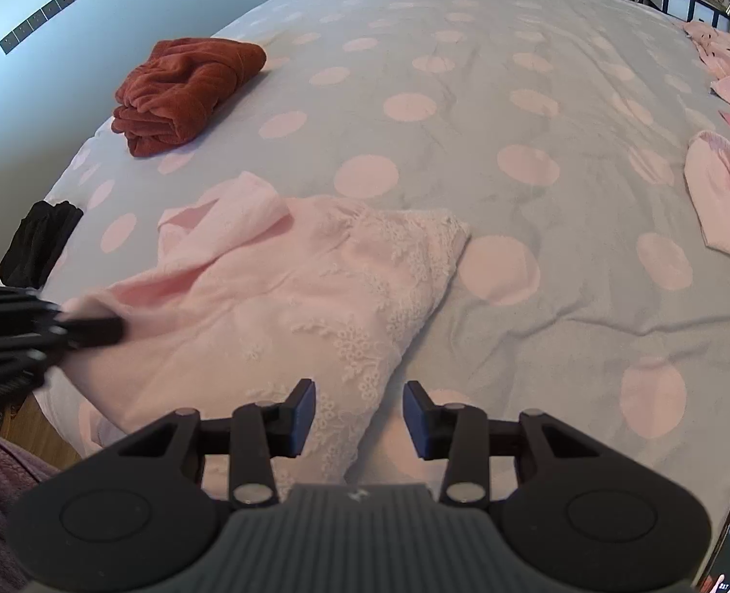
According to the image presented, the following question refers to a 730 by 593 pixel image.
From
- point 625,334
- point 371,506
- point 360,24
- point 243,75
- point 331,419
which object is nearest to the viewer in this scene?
point 371,506

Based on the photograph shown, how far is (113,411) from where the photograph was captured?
187mm

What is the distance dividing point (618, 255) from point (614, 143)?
7.26 inches

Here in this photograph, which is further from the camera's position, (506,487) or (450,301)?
(450,301)

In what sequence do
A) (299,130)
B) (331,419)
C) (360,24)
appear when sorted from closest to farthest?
(331,419) < (299,130) < (360,24)

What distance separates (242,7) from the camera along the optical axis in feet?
5.64

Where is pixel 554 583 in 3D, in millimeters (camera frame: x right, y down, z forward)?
(26, 39, 33)

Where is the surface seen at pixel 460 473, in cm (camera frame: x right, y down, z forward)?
(1.9, 3.5, 6.3)

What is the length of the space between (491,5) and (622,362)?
90.7 cm

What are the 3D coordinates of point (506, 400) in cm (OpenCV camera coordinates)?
(10.1, 7.4, 23.9)

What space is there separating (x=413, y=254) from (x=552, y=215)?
0.15 metres

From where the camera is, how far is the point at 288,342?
201 mm

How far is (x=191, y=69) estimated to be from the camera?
18.49 inches

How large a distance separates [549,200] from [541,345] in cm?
15.4

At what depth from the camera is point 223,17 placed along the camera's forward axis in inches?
64.96

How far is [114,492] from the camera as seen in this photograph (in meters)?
0.05

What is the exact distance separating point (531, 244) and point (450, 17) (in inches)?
26.50

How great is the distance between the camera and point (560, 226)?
0.985 ft

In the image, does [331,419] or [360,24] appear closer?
[331,419]

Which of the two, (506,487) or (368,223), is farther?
(368,223)

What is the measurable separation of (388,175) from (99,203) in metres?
0.51

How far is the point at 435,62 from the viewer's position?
1.636 ft

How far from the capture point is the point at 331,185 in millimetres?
377
